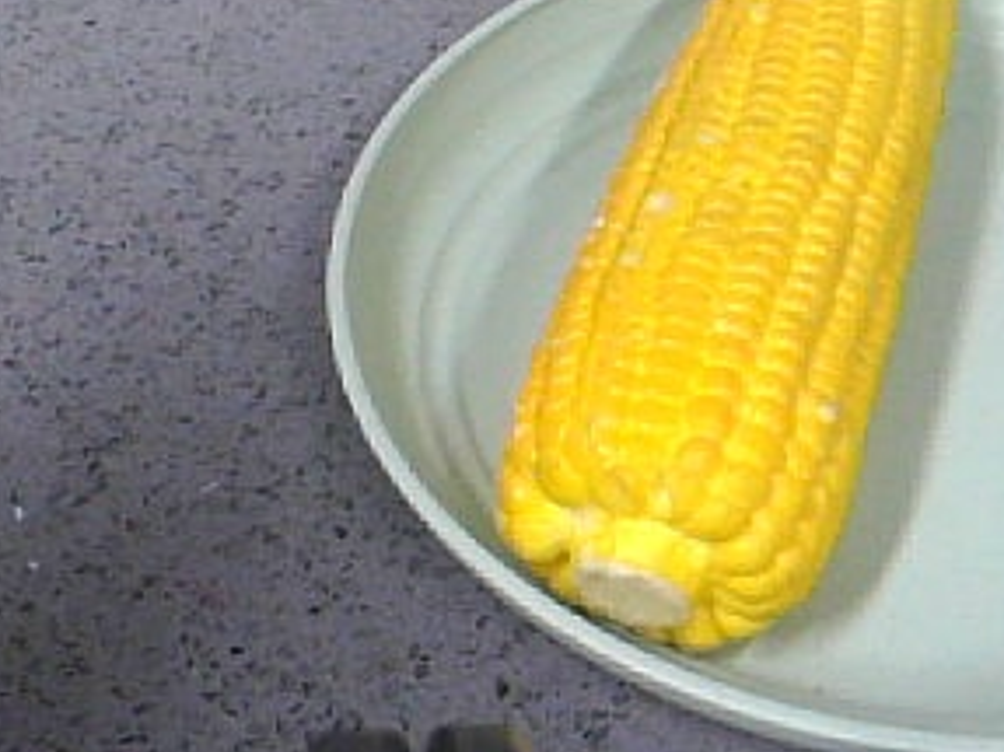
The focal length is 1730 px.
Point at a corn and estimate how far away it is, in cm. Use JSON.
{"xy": [711, 355], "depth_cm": 25.0}
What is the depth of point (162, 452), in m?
0.297
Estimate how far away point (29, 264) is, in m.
0.330
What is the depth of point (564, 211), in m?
0.321
